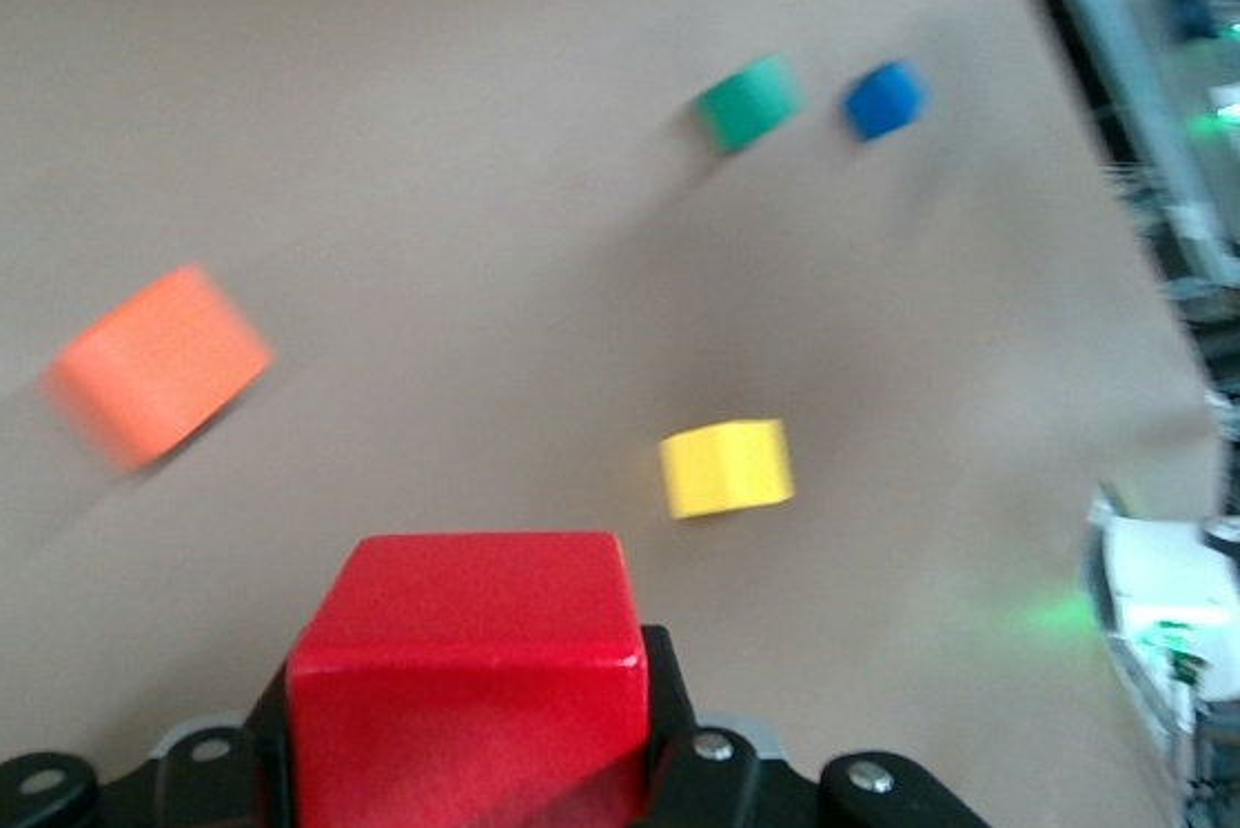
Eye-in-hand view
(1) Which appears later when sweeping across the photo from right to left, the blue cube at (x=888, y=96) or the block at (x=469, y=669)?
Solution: the block
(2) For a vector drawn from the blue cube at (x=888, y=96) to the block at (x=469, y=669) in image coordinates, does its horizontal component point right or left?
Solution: left
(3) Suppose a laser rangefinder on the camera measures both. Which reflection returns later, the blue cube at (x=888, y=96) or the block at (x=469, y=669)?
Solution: the blue cube
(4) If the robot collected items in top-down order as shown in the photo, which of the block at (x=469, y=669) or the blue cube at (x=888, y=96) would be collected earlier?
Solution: the blue cube
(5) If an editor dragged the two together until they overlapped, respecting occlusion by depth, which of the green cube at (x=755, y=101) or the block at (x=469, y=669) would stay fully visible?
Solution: the block
